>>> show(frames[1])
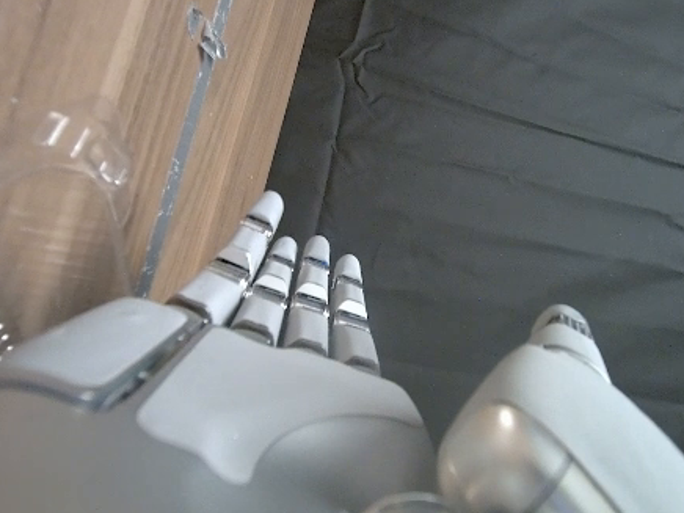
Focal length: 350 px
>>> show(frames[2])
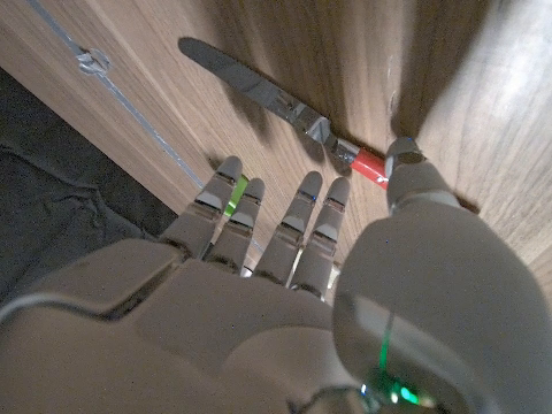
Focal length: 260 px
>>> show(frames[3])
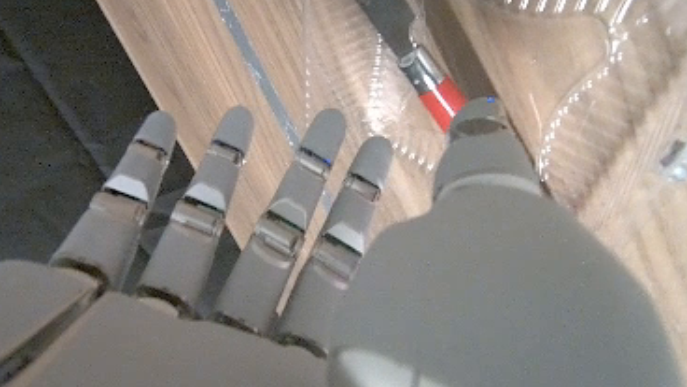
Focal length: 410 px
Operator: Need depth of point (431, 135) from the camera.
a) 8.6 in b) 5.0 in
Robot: a
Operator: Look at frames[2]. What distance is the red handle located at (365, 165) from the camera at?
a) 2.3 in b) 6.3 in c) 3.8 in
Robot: b
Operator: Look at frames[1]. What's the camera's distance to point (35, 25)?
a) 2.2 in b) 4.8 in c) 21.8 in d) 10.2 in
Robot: b
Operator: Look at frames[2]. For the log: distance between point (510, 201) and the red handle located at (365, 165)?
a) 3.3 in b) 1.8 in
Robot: a
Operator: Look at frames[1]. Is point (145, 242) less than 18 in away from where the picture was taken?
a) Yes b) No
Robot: a
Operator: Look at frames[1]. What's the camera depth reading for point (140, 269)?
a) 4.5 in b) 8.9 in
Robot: b
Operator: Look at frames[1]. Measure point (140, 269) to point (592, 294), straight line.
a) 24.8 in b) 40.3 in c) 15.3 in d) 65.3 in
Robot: a
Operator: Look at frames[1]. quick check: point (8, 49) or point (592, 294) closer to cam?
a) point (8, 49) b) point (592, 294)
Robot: a
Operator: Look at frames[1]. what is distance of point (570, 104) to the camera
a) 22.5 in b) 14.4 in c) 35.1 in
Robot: a
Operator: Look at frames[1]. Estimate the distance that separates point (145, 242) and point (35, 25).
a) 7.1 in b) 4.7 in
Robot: b
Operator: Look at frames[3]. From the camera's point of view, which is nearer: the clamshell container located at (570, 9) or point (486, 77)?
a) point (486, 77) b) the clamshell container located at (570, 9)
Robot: b
